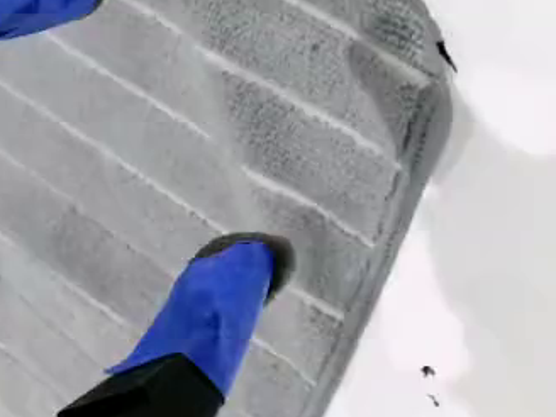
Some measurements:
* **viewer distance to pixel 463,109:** 18 cm
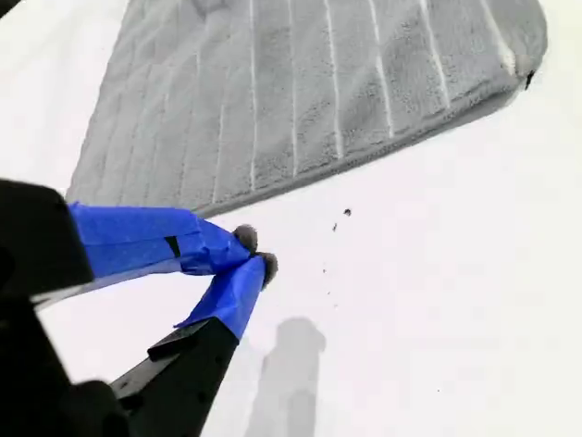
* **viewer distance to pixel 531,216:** 15 cm
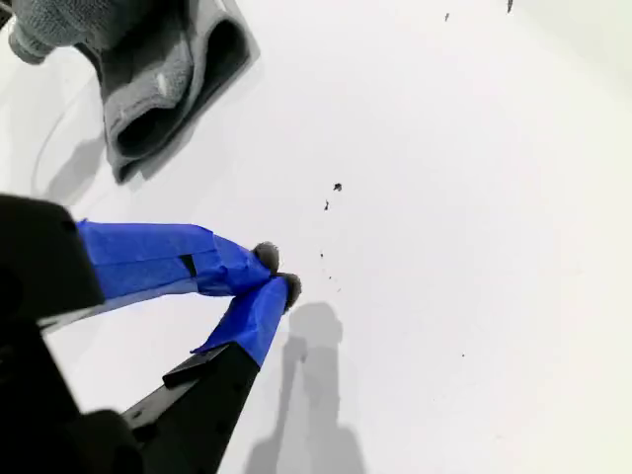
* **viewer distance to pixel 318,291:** 17 cm
